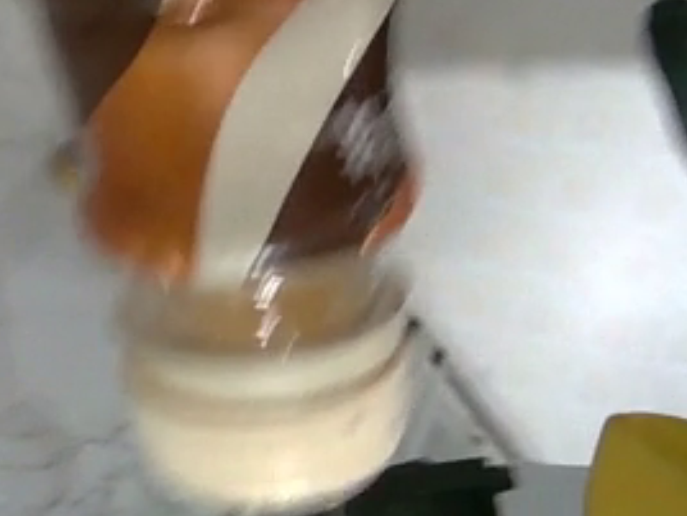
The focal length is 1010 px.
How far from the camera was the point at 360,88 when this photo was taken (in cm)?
9.2

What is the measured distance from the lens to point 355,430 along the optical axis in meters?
0.106

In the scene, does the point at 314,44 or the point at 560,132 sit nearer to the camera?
the point at 314,44

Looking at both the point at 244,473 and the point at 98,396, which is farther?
the point at 98,396

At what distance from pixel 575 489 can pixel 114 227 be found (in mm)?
360

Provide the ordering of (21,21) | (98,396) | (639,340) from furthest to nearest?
(639,340) > (21,21) > (98,396)

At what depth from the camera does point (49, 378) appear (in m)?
0.471

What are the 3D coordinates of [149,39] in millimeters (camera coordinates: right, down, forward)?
(-17, -19, 86)

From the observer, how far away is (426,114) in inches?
27.29

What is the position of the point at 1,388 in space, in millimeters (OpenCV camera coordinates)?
(-155, 60, 446)

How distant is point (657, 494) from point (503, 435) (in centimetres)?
71.3

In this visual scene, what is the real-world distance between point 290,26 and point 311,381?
35mm

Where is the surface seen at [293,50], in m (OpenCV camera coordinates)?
(-0.004, -0.018, 0.087)

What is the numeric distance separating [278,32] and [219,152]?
0.48 inches

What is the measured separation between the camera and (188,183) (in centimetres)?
9.2

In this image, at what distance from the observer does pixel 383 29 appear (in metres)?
0.092

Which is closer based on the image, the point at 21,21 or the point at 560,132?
the point at 21,21

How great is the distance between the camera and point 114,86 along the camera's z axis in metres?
0.089

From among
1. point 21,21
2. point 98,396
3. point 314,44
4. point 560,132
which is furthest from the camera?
point 560,132

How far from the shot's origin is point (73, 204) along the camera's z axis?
535mm

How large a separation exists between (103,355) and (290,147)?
43.4 centimetres

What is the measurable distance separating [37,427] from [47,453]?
0.041 feet

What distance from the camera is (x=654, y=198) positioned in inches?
26.55
